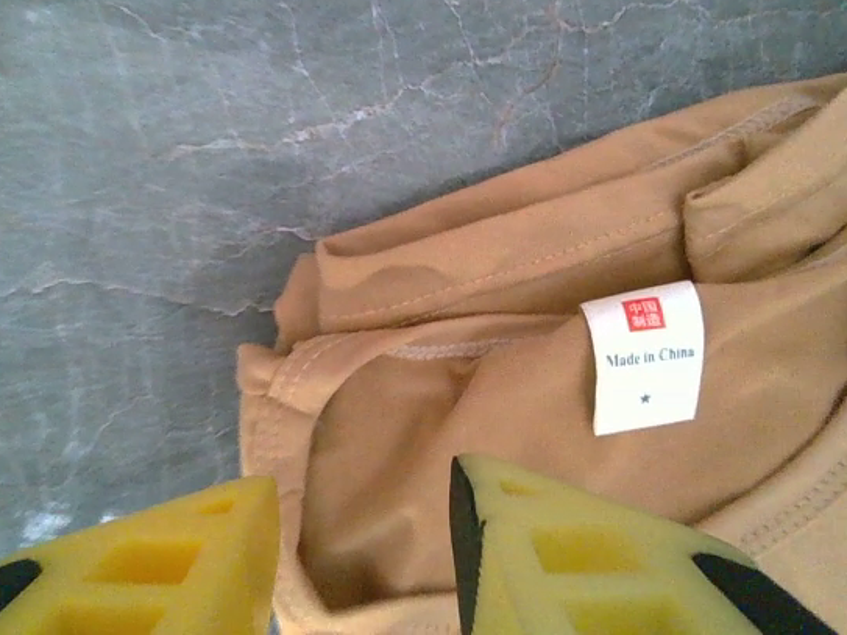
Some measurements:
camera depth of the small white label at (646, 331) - 14 centimeters
